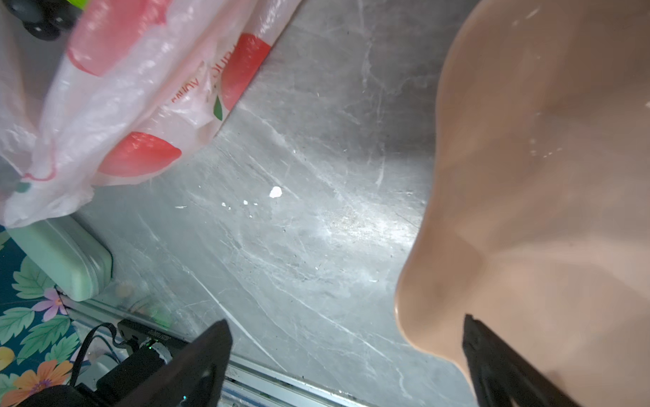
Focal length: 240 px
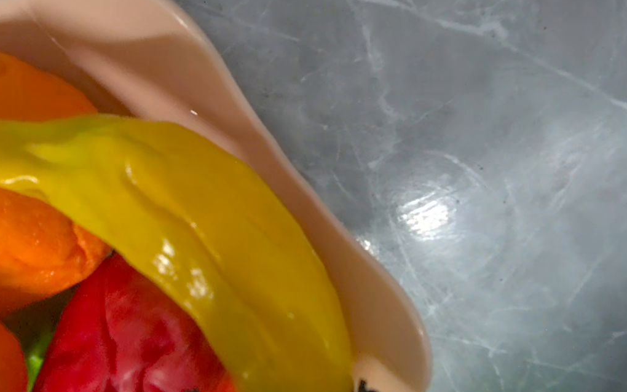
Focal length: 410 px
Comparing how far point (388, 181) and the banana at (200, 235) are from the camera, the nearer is the banana at (200, 235).
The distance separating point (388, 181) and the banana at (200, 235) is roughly 10.1 centimetres.
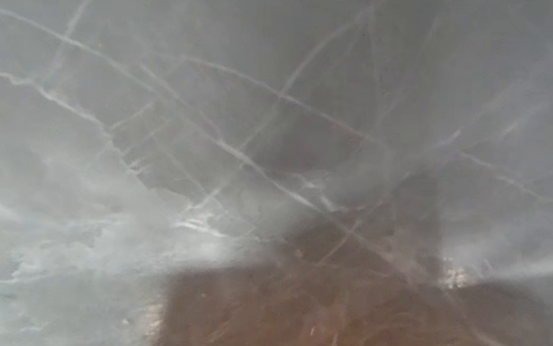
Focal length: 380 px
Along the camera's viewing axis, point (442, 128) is 10.7 centimetres out.
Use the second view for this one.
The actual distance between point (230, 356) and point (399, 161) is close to 10.3 centimetres.
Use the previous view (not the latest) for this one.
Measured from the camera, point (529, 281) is 17.4 centimetres away.
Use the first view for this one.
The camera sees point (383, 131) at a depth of 14.5 centimetres.
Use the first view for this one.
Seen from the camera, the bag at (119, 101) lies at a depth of 10.2 centimetres.
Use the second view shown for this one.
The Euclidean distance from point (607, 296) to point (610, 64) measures 8.4 centimetres.
